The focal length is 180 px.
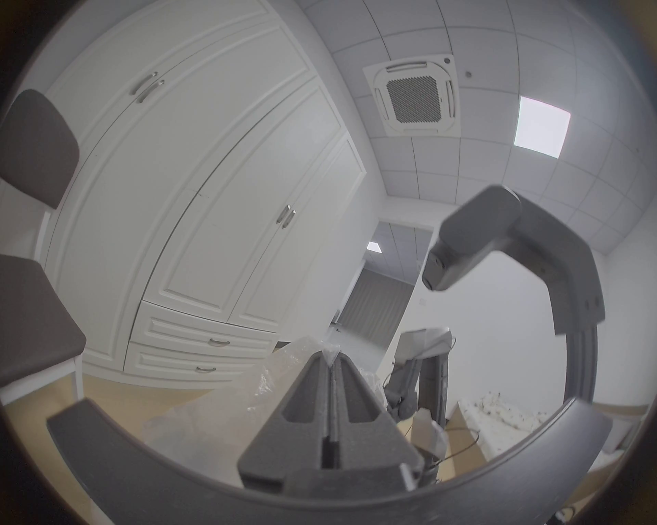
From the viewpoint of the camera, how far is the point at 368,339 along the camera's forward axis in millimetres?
5643

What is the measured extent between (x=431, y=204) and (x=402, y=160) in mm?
890

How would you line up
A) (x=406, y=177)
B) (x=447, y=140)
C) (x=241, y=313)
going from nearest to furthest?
(x=241, y=313), (x=447, y=140), (x=406, y=177)

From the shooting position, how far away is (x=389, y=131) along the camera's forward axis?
181.9 centimetres

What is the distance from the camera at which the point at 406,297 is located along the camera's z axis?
586.9 cm

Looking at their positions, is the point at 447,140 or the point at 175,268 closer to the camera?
the point at 175,268

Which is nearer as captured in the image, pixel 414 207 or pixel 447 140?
pixel 447 140

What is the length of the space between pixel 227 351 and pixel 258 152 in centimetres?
95.8

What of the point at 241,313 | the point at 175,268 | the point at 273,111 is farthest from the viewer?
the point at 241,313

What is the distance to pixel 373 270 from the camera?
20.652 feet

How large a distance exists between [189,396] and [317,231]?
115.9cm

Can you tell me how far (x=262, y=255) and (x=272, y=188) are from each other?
32.1cm

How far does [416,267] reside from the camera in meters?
5.029

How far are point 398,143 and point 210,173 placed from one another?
2.298 metres

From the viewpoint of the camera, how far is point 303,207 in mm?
937

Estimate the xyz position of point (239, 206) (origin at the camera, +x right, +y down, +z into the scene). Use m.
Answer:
(-0.365, -0.235, 0.666)

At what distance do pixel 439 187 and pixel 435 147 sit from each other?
26.94 inches

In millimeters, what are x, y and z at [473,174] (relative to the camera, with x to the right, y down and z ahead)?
(1818, -1110, 1690)

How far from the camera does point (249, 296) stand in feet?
2.723

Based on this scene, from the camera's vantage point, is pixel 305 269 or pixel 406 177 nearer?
pixel 305 269

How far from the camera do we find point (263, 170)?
0.693m

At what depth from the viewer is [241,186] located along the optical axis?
0.642m

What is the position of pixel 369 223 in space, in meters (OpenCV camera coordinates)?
(0.669, -0.637, 2.785)
